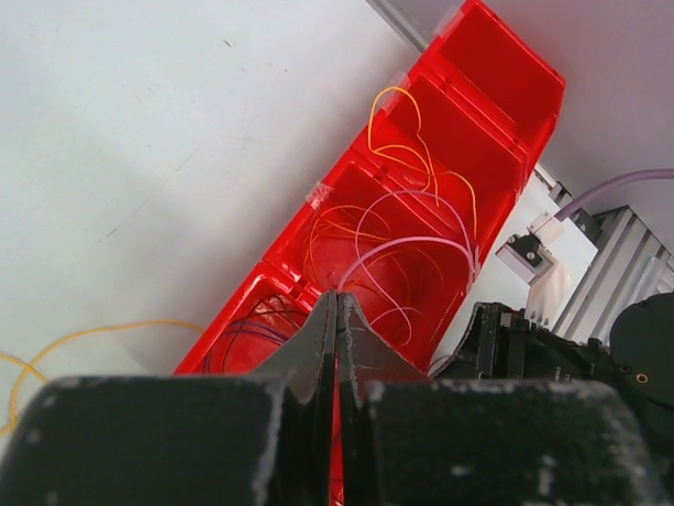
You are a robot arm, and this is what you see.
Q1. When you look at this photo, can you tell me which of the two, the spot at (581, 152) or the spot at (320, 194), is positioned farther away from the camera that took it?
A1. spot at (581, 152)

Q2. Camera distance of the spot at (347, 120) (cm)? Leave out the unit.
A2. 45.5

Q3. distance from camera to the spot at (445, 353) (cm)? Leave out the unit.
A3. 43.7

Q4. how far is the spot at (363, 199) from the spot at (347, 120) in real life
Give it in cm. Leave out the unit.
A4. 11.9

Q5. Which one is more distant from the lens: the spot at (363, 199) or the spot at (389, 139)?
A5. spot at (389, 139)

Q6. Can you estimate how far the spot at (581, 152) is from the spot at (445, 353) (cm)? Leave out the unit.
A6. 32.5

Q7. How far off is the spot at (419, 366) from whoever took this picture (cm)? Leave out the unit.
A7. 37.0

